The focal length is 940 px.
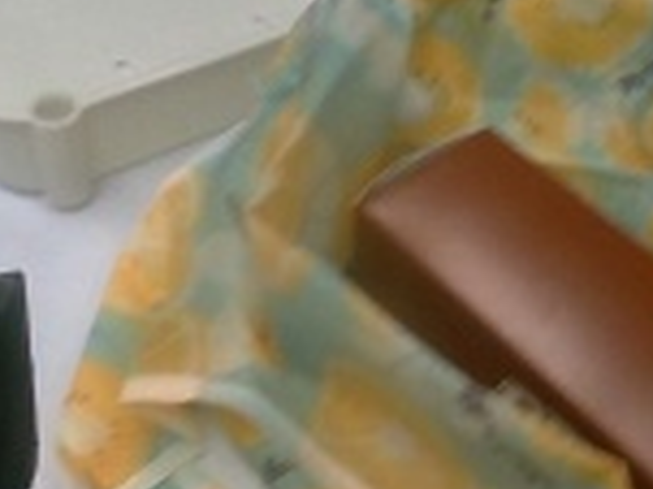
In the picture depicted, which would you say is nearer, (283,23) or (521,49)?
(521,49)

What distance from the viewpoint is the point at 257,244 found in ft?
0.674

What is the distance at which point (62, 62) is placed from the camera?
0.366m

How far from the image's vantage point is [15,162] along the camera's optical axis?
11.85 inches

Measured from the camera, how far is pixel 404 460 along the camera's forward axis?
8.52 inches

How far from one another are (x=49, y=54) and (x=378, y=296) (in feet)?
0.635

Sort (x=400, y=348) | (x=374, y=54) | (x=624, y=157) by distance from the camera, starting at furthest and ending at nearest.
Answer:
(x=624, y=157) → (x=374, y=54) → (x=400, y=348)

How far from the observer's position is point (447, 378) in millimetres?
179

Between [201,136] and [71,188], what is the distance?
0.054 meters

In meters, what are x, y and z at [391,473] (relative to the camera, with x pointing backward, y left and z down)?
(-0.217, -0.015, 0.053)

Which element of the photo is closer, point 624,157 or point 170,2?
point 624,157

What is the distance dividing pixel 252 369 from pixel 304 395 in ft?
0.048

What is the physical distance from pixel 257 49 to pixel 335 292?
0.150m

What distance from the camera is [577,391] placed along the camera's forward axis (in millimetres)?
206

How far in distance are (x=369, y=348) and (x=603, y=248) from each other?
76mm

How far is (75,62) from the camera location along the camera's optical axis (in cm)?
36.6

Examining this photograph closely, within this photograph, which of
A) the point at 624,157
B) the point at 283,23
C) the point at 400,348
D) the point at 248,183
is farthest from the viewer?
the point at 283,23

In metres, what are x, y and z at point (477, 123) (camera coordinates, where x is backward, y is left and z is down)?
(-0.314, -0.050, -0.040)

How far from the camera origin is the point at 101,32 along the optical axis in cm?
38.1

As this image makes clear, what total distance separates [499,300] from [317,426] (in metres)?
0.053

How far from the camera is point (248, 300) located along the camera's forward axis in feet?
0.796

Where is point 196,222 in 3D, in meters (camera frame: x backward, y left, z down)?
(-0.269, 0.037, -0.006)
